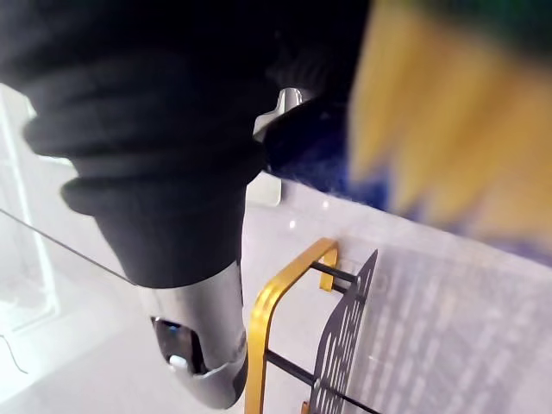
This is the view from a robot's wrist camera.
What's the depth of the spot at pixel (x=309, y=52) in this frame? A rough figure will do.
3 inches
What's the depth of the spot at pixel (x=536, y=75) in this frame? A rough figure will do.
3 inches
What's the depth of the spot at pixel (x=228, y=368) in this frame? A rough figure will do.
5 inches
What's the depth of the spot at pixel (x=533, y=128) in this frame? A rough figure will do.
3 inches
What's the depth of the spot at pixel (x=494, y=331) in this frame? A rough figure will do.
8 inches
